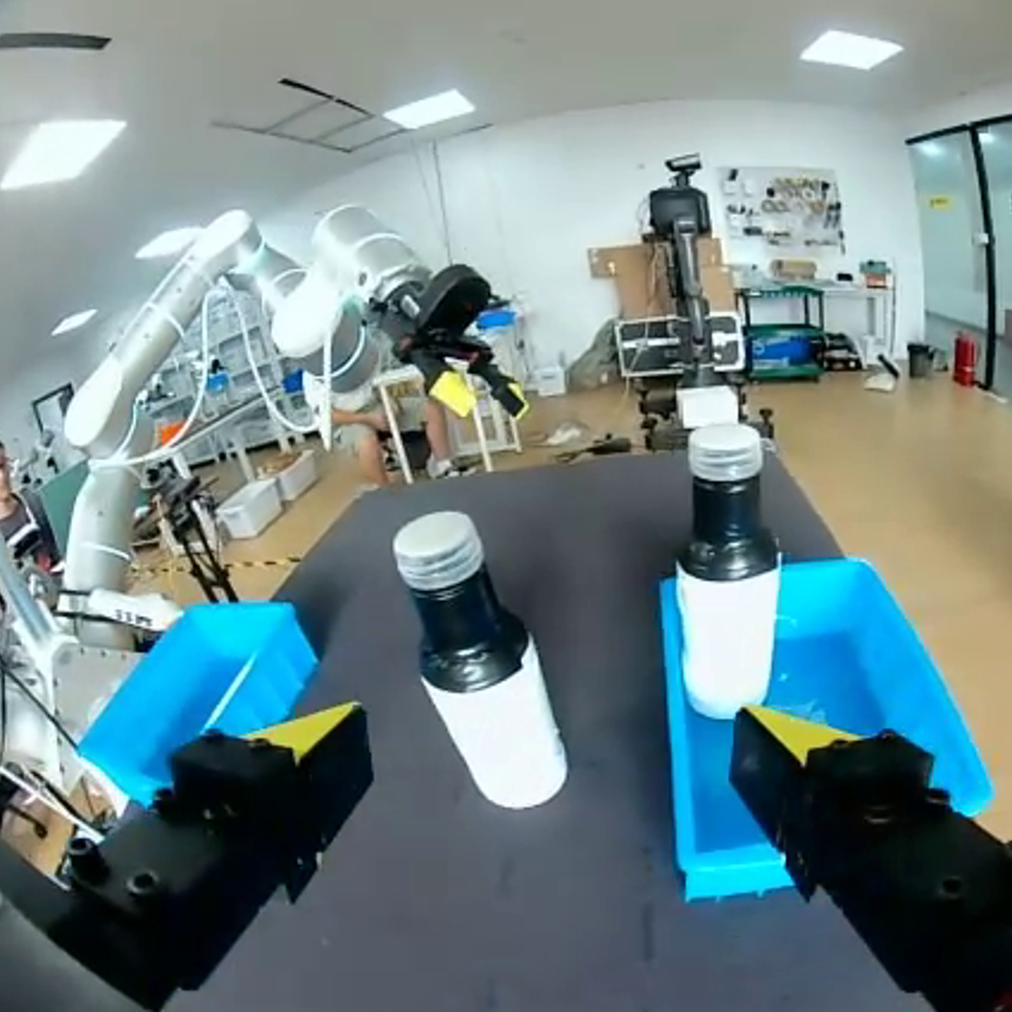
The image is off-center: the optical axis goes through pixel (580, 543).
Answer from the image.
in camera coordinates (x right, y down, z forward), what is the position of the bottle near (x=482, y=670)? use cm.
(-4.3, 6.5, 23.8)
